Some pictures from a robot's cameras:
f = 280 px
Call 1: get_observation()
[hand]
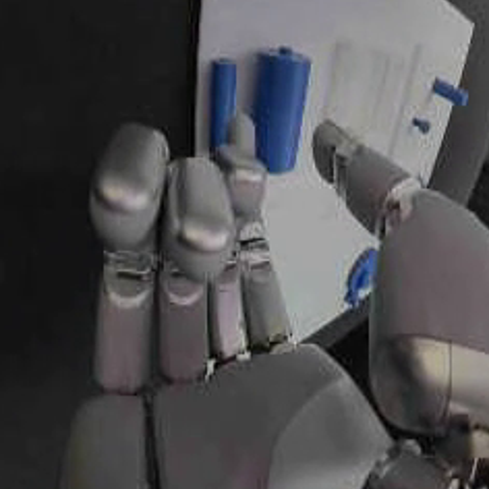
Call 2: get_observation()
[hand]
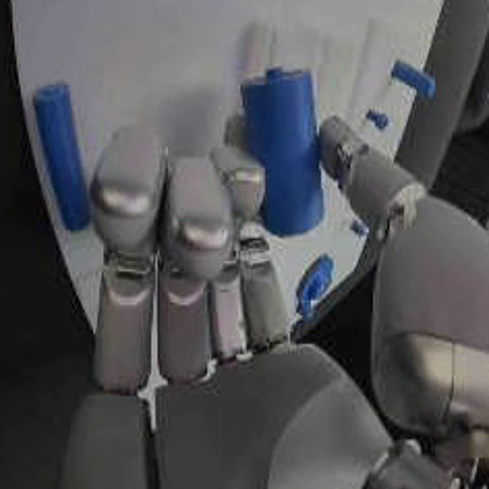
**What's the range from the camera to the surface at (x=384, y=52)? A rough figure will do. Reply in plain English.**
Looks like 0.19 metres.

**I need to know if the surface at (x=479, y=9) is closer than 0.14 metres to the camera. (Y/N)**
N.

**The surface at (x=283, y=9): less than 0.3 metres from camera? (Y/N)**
Y.

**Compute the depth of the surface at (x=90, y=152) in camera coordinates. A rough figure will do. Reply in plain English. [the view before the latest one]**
Maybe 0.14 metres.

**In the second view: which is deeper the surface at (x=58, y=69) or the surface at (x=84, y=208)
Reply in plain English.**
It would be the surface at (x=84, y=208).

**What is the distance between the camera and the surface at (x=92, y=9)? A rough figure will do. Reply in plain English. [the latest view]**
Approximately 0.08 metres.

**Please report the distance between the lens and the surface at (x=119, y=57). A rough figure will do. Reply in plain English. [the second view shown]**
About 0.10 metres from the camera.

